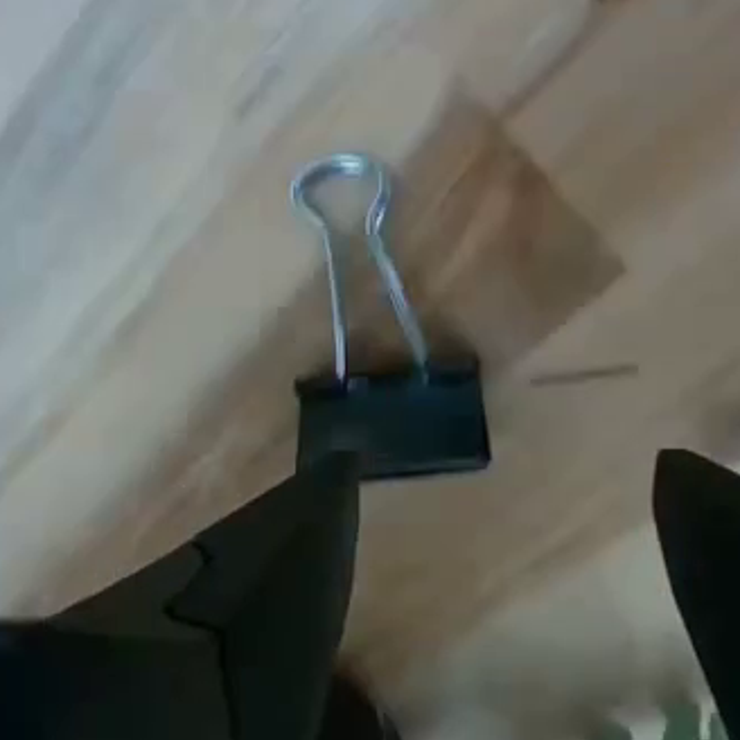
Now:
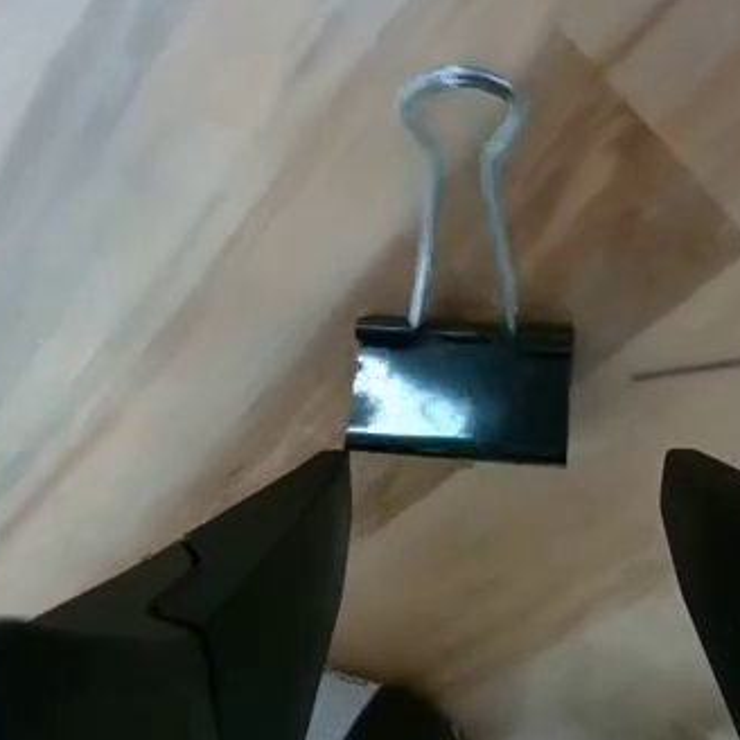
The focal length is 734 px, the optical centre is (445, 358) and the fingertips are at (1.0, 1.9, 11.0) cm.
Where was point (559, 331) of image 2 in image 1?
[465, 359]
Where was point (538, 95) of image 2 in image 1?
[444, 143]
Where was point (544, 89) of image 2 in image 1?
[451, 136]
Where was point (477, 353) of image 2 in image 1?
[399, 392]
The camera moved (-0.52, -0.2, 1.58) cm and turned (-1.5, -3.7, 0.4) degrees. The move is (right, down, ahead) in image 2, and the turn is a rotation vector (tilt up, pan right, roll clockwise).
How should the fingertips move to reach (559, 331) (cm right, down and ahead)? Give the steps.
Match in image 1: (465, 359)
Lens distortion: small
Corrected for the turn = (465, 359) rotated by (1.5, 3.7, -0.4) degrees = (513, 339)
Shift in x = 513 - 559 = -46 px
Pixels from centre = 513 - 445 = 68 px
Depth = (focal length · move right - pixels from centre · move ahead) / shift = (734 · (-0.52) - 68 · 1.58) / (-46) = (-381.68 - 107.44) / (-46) = -489.12 / (-46) = 10.6 cm
Right of the camera = (x - centre x) · depth / focal length = (559 - 445) · 10.6 / 734 = 1.6 cm
Down from the camera = (y - centre y) · depth / focal length = (331 - 358) · 10.6 / 734 = -0.4 cm
From the fingertips = (right, down, depth) - fingertips = (1.6, -0.4, 10.6) - (1.0, 1.9, 11.0) = (0.6, -2.3, -0.4) cm
Would closing now pinch that exact spot? no
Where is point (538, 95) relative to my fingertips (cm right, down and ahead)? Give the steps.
Match in image 1: (444, 143)
Lens distortion: small
Corrected for the turn = (444, 143) rotated by (1.5, 3.7, -0.4) degrees = (490, 121)
Shift in x = 490 - 538 = -48 px
Pixels from centre = 490 - 445 = 45 px
Depth = (focal length · move right - pixels from centre · move ahead) / shift = (734 · (-0.52) - 45 · 1.58) / (-48) = (-381.68 - 71.1) / (-48) = -452.78 / (-48) = 9.4 cm
Right of the camera = (x - centre x) · depth / focal length = (538 - 445) · 9.4 / 734 = 1.2 cm
Down from the camera = (y - centre y) · depth / focal length = (95 - 358) · 9.4 / 734 = -3.4 cm
From the fingertips = (right, down, depth) - fingertips = (1.2, -3.4, 9.4) - (1.0, 1.9, 11.0) = (0.2, -5.3, -1.6) cm
Would closing now pinch that exact spot? no
